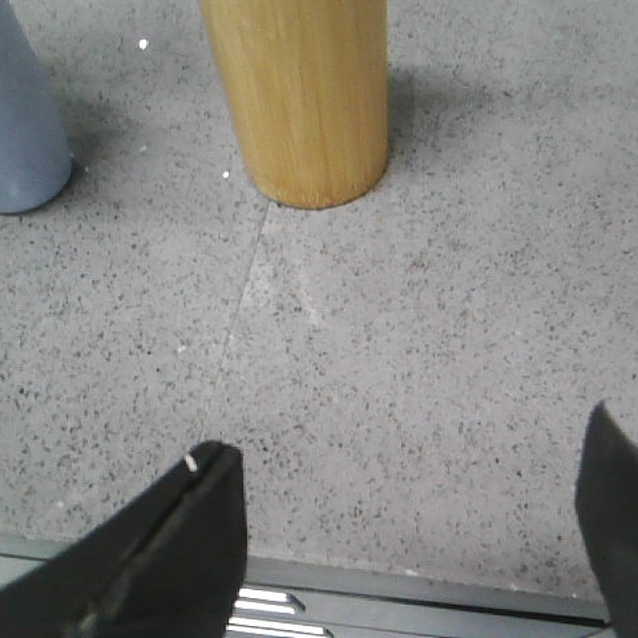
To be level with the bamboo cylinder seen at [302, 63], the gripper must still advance 0.19 m.
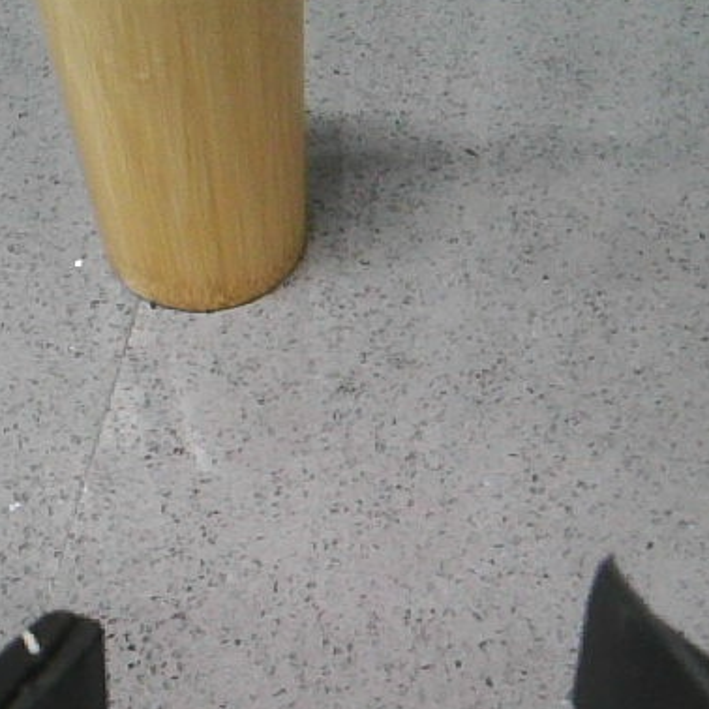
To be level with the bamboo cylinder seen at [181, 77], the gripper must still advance 0.18 m.
